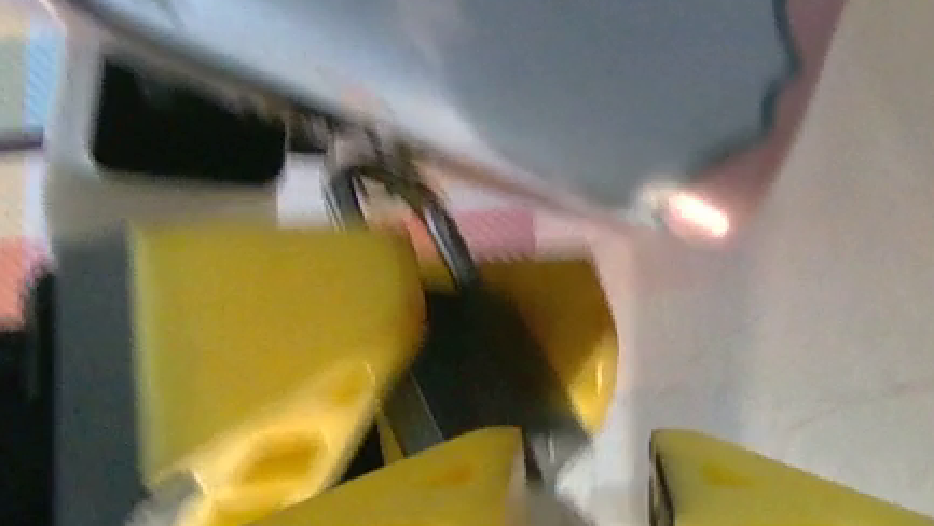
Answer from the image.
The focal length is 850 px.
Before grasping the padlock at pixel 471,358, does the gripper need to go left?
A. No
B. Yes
B
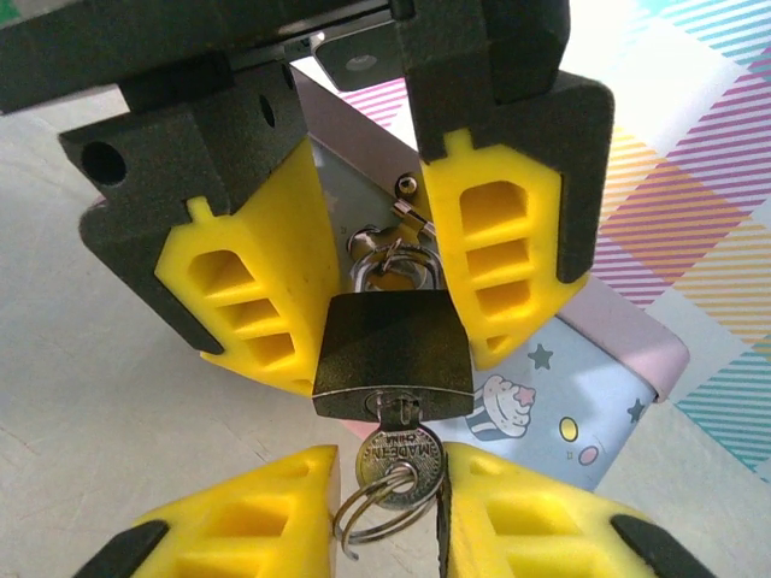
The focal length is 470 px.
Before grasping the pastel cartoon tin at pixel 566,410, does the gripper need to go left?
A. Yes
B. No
B
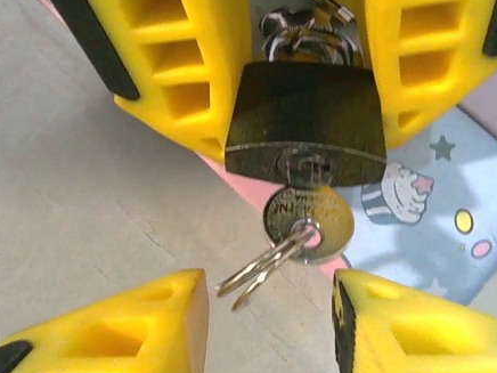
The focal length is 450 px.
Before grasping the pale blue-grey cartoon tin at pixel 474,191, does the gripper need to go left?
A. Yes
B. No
B
